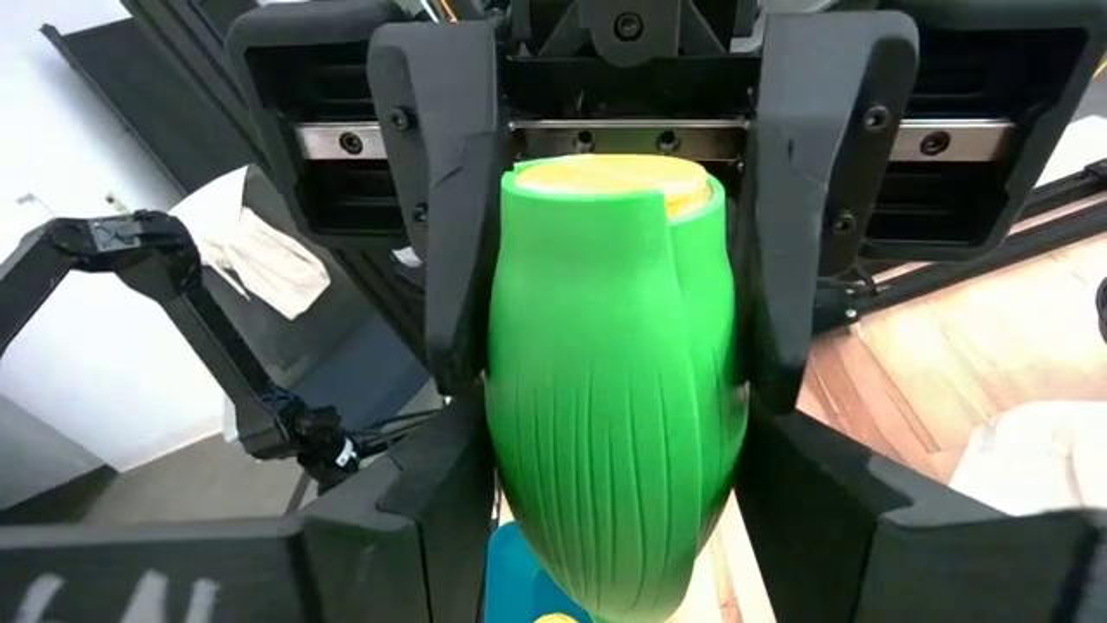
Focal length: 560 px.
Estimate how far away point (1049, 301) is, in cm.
50.2
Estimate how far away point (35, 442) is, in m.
3.12
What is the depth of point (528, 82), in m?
0.14
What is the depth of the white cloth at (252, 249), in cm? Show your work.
Actual size: about 44.2 cm
Edge pixels: (205, 187), (301, 312)
Size in pixels = sqrt((301 - 205)^2 + (312 - 187)^2) = 158 px
Depth = focal length * actual size / size in pixels = 560 * 44.2 / 158 = 156.7 cm
